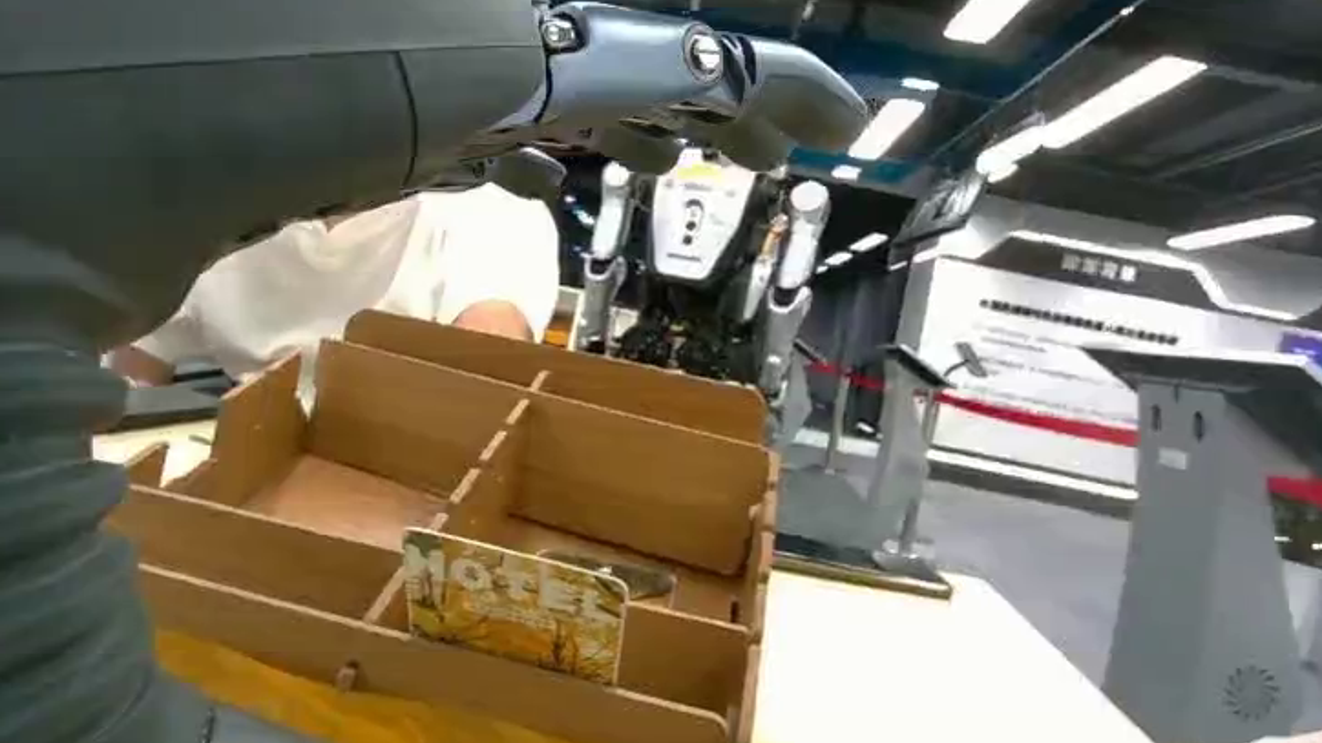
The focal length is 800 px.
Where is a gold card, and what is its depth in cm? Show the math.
Location: (515, 603)
Edge pixels: (406, 577), (622, 633)
Size in the image = √((622 − 406)² + (633 − 577)²) = 223 px
Actual size ≈ 4.8 cm
Distance = focal length × actual size ÷ size in the image = 800 × 4.8 ÷ 223 = 17.2 cm
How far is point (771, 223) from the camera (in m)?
2.26
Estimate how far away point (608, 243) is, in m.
2.40
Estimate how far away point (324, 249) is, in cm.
94.4
